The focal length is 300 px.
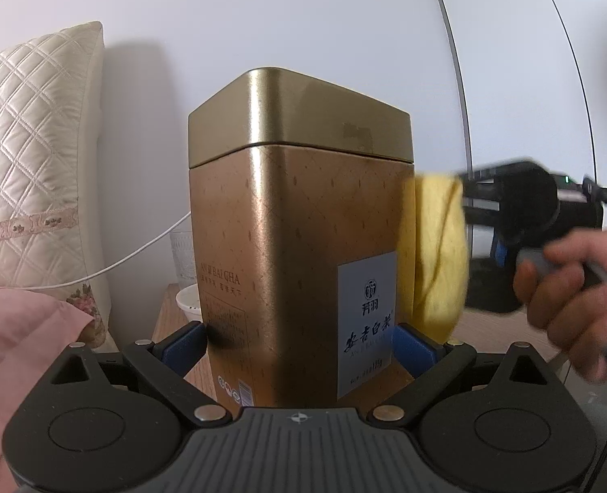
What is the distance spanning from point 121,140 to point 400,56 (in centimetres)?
64.1

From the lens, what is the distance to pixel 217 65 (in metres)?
0.503

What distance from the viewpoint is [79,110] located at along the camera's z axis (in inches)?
13.81

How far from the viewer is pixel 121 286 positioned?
1.676ft

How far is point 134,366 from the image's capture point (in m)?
0.077

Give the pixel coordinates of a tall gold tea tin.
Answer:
(295, 241)

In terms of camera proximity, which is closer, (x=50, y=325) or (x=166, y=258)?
(x=50, y=325)

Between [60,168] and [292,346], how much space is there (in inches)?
17.52

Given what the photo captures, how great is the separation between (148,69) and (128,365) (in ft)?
1.868

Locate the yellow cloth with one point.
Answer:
(437, 249)

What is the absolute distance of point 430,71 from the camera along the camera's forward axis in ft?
2.146

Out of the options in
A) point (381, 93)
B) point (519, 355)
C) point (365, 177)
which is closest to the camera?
point (519, 355)

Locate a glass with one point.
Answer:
(182, 258)

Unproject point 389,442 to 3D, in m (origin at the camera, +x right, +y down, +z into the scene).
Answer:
(0.017, 0.038, 0.050)

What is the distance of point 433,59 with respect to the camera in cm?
65.1

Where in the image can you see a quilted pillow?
(32,152)

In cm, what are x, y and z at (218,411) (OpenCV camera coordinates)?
(-1.9, 3.7, 6.1)

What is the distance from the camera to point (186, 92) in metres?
0.494

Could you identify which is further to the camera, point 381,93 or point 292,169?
point 381,93

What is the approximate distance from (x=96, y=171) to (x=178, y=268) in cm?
24.1

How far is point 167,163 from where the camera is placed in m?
0.510
